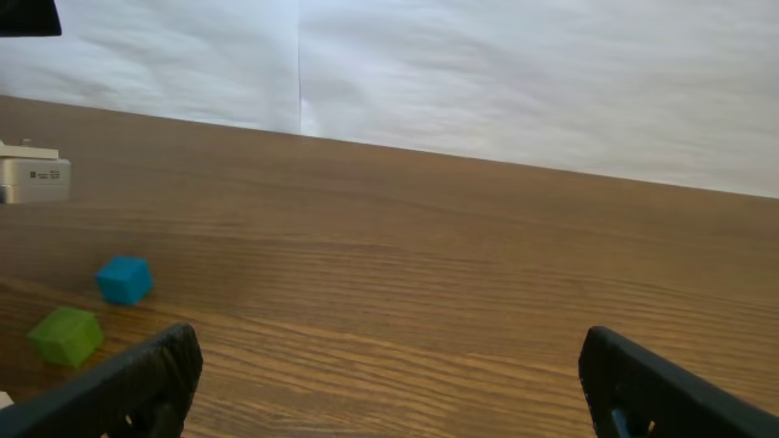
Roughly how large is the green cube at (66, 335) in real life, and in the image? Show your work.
Real size ≈ 3.7 cm
Endpoints: (49, 315), (86, 357)
Apparent size = sqrt((86 - 49)^2 + (357 - 315)^2) = 56 px
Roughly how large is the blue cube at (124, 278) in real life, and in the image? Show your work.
Real size ≈ 4.3 cm
Endpoints: (116, 256), (133, 303)
Apparent size = sqrt((133 - 116)^2 + (303 - 256)^2) = 50 px
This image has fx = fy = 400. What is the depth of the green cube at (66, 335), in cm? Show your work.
Distance = focal length * real size / apparent size = 400 * 3.7 / 56 = 26.4 cm
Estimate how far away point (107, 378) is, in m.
0.072
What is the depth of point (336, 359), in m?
0.293
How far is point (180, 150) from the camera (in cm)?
56.5
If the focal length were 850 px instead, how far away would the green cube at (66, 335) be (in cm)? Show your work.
Distance = focal length * real size / apparent size = 850 * 3.7 / 56 = 56.2 cm
